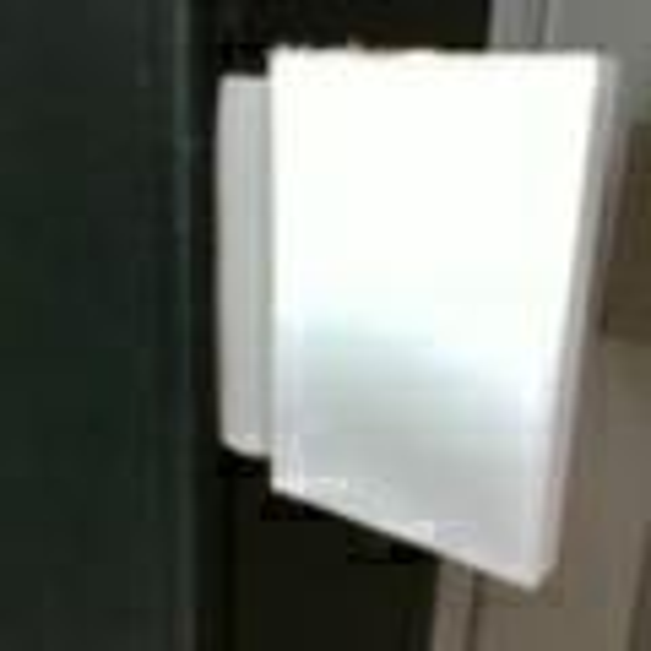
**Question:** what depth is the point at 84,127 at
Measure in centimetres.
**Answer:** 10.2 cm.

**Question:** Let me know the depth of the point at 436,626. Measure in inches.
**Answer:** Maybe 5.2 in.

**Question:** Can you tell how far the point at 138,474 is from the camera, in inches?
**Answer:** Roughly 4.2 in from the viewpoint.

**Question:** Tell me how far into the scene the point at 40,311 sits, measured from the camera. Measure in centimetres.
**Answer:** About 12.1 cm.

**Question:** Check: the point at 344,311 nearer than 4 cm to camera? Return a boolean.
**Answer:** false

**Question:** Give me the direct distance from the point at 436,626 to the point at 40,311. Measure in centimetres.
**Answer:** Close to 7.8 cm.

